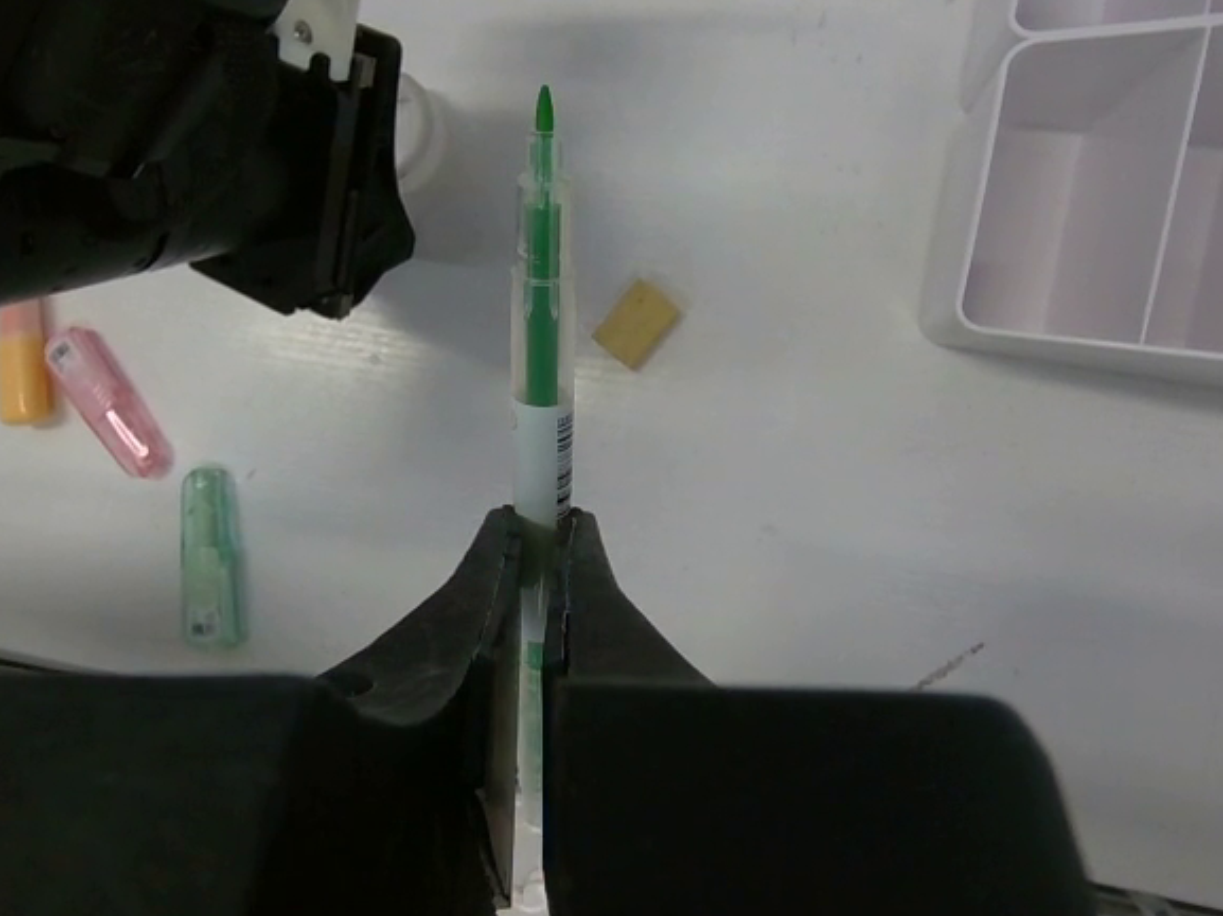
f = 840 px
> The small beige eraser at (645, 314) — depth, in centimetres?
roughly 35.2 centimetres
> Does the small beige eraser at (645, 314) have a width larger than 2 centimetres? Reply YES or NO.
YES
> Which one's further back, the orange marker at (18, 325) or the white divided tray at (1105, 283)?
the orange marker
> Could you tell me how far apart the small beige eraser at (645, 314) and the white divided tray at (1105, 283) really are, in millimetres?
roughly 166 millimetres
